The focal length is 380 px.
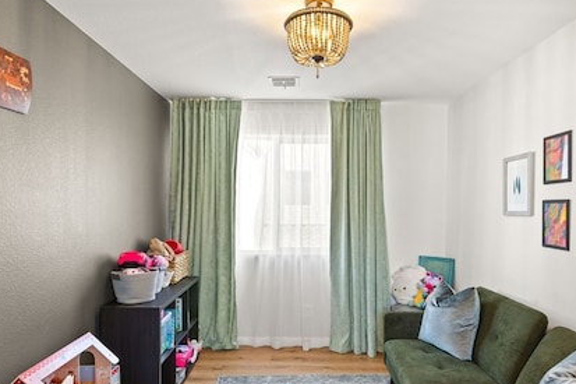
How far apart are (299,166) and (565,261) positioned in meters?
2.44

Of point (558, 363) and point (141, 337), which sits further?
point (141, 337)

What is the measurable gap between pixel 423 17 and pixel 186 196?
2634 millimetres

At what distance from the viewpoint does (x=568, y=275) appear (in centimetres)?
213

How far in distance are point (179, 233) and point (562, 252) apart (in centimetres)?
319

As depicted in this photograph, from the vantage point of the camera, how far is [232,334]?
12.5 ft

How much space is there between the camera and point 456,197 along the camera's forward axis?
376cm

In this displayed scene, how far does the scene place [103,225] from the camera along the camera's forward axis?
268cm

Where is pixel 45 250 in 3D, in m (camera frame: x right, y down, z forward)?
(-1.28, 0.31, 2.01)

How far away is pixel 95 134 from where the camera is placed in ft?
8.55

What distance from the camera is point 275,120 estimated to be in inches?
158

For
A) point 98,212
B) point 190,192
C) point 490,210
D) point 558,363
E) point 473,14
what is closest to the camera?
point 558,363

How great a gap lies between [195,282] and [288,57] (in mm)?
2226

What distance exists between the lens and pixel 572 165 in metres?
2.18

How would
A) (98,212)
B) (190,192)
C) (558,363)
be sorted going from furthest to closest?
(190,192) → (98,212) → (558,363)

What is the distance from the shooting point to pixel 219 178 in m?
3.89

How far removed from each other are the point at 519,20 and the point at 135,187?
2.97 m

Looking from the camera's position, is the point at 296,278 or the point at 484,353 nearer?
the point at 484,353

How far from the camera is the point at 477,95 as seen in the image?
11.1 feet

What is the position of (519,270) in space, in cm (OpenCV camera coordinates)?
(164, 56, 262)

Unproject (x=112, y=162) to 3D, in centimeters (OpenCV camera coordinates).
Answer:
(-128, -20, 283)

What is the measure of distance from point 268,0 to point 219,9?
0.93ft

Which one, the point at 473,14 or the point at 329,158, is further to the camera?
the point at 329,158
